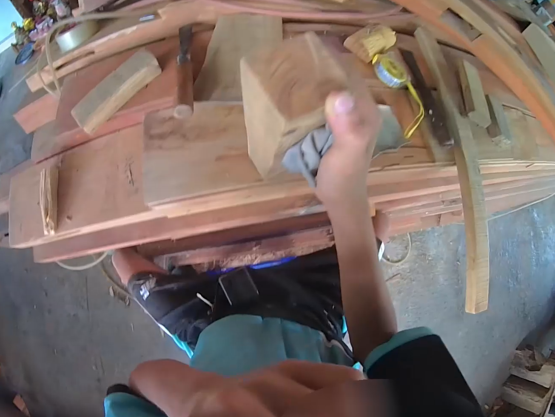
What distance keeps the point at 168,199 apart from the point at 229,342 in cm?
22.6

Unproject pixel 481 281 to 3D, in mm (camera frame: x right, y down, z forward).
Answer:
(372, 121, 353)

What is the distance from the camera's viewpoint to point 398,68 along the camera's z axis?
0.396 meters

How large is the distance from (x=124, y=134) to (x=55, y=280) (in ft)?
3.319

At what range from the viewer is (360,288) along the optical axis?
0.239 metres

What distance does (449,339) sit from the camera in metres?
1.056

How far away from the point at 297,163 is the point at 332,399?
149 millimetres

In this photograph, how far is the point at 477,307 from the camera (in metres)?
0.345

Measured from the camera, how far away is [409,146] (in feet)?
1.354

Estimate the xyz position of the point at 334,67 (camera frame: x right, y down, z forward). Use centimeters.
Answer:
(3.2, -7.9, 12.8)

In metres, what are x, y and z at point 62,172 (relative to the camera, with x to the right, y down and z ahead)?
(-0.409, -0.082, 0.372)

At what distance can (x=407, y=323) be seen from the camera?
105.1 cm

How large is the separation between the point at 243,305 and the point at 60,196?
393 mm

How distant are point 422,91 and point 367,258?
1.344ft

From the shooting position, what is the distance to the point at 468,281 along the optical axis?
0.362m

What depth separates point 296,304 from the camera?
0.410 meters

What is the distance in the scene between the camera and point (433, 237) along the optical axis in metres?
1.118
